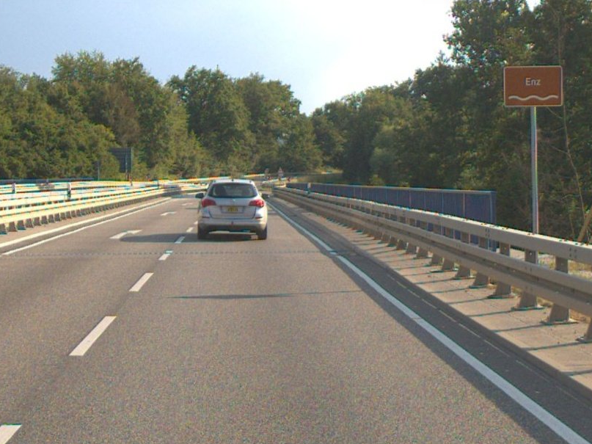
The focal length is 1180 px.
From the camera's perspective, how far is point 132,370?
30.8 ft

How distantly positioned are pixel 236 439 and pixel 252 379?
2050 millimetres

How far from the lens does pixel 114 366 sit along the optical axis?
957cm

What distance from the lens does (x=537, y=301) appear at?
45.0 ft

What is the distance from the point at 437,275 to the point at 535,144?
4929cm

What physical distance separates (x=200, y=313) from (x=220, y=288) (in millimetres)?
3026

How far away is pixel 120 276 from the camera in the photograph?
59.8 ft

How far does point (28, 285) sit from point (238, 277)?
11.2 ft

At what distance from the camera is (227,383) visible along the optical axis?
8.83 m

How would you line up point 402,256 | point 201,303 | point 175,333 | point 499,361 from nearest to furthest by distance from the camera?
point 499,361 → point 175,333 → point 201,303 → point 402,256

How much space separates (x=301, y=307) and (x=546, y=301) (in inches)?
112

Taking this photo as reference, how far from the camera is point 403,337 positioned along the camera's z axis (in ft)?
38.3

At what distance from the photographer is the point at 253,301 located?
1501 centimetres

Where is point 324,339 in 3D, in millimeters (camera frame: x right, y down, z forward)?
(272, 1077, 11463)

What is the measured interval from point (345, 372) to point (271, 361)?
78cm

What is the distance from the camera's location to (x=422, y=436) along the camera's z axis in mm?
7211

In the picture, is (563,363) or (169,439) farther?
(563,363)

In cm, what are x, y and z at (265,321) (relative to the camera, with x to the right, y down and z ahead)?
(-32, 101, 1268)

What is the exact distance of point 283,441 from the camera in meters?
6.90

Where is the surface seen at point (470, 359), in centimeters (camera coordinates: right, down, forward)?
(148, 111, 1017)

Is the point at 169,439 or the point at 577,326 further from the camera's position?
the point at 577,326

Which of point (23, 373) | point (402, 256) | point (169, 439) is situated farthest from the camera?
point (402, 256)

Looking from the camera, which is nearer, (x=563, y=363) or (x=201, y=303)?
(x=563, y=363)
